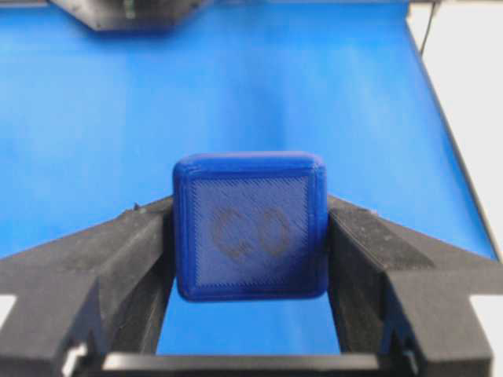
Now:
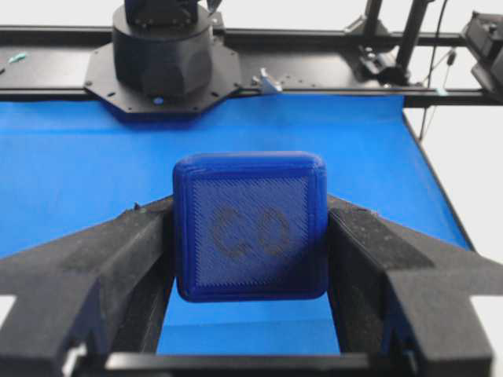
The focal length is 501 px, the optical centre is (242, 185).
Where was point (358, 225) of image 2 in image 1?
on the gripper
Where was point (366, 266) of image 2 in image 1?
on the gripper
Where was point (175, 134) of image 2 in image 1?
[151, 53]
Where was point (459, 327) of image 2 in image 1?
on the gripper
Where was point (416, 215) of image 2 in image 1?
[411, 143]
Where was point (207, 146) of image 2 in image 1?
[186, 66]
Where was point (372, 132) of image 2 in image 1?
[368, 45]
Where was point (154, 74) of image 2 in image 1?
out of view
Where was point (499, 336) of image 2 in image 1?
on the gripper
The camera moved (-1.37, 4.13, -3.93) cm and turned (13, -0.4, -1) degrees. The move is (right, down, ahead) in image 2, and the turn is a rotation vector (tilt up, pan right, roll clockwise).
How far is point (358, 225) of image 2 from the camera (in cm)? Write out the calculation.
Same point in image 1: it moves with the camera, so can't triangulate
Depth by eye ≈ 12.5 cm
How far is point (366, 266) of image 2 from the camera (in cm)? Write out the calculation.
Same point in image 1: it moves with the camera, so can't triangulate
Depth by eye ≈ 10.7 cm
